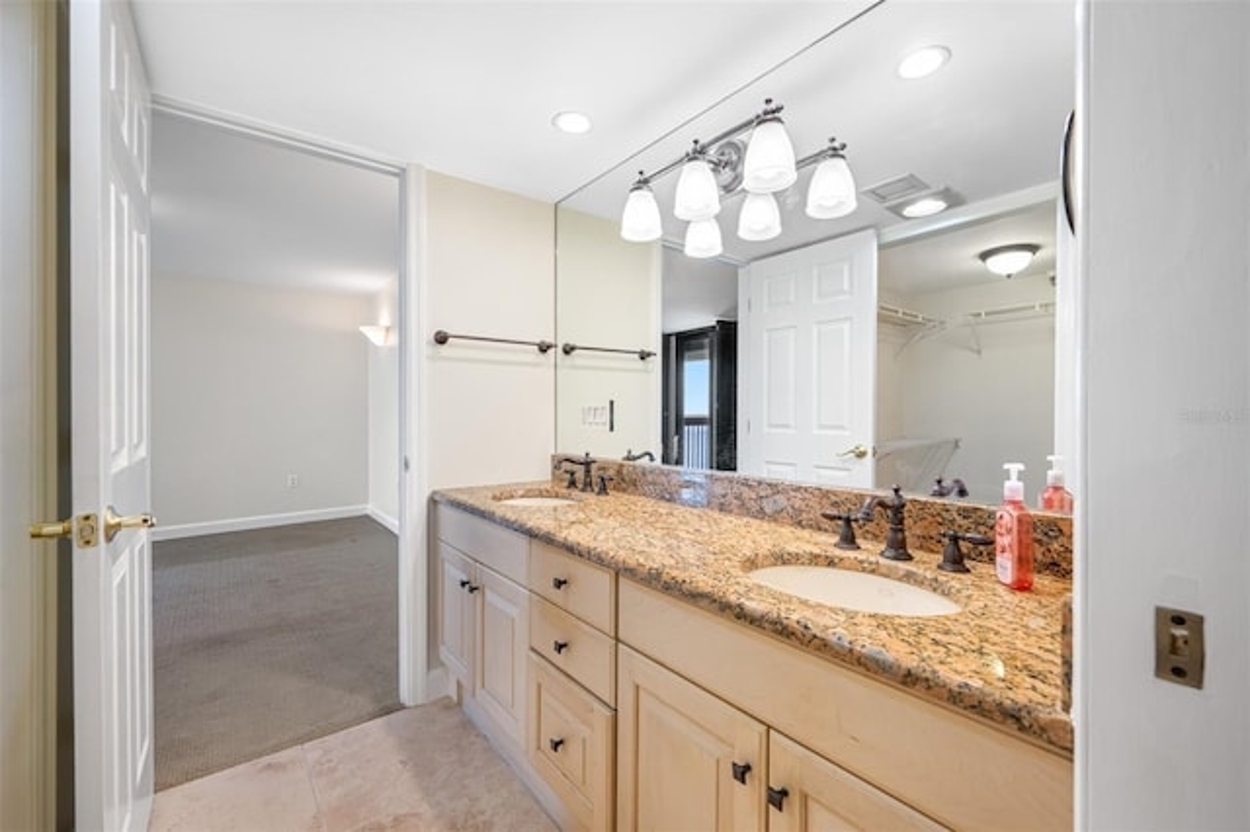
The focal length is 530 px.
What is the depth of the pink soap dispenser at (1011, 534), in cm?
99.7
